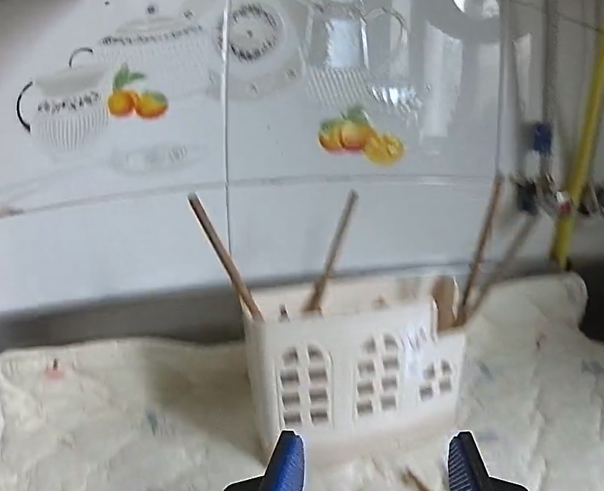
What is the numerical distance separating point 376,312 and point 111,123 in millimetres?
330

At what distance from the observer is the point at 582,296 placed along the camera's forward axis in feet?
1.889

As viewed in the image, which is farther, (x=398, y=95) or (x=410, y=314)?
(x=398, y=95)

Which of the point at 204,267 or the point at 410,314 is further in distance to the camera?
the point at 204,267

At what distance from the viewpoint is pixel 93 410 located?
1.446ft

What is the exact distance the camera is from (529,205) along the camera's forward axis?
0.554 meters

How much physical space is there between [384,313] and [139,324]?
0.274 meters

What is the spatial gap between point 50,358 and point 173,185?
22.9 centimetres

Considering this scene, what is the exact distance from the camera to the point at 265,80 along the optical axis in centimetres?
46.6

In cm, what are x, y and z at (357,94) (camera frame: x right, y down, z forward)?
(5.6, -16.9, 49.0)

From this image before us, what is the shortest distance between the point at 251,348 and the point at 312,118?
264 mm

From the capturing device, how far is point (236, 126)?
471mm

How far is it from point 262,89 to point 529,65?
34.3cm

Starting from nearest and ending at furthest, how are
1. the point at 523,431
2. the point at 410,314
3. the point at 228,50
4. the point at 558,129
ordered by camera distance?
the point at 410,314
the point at 523,431
the point at 228,50
the point at 558,129

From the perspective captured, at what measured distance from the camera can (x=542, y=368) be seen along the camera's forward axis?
498 mm

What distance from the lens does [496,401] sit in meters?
0.439

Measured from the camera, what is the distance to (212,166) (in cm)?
47.6

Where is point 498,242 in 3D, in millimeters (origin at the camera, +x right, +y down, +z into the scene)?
(258, -9, 571)

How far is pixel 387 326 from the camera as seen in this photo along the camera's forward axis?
1.134ft

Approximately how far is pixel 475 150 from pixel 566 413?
1.085 ft

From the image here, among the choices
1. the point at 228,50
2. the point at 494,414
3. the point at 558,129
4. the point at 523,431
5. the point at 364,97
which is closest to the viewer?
the point at 523,431

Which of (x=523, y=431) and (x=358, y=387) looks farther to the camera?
(x=523, y=431)

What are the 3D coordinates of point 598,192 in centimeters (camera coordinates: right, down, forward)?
(41.7, -9.4, 55.7)
